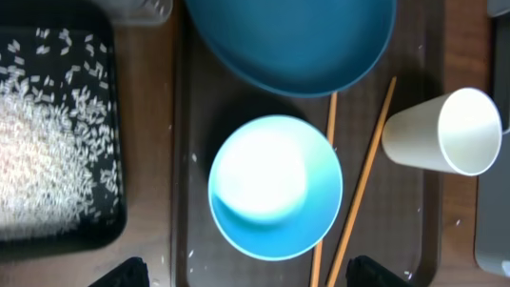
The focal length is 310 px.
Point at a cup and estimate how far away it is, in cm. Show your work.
Pixel: (432, 128)
Opposite edges: (436, 170), (448, 93)
Size in pixels = √((448 - 436)² + (170 - 93)²) = 78 px
Physical size ≈ 6.8 cm
Depth = focal length · physical size / size in pixels = 310 · 6.8 / 78 = 27.0 cm
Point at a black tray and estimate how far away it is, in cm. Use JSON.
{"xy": [6, 16], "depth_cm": 22.9}
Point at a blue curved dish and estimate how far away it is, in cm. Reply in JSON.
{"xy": [302, 40], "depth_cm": 30.8}
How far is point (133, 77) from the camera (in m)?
0.270
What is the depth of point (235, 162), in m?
0.287
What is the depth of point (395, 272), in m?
0.348
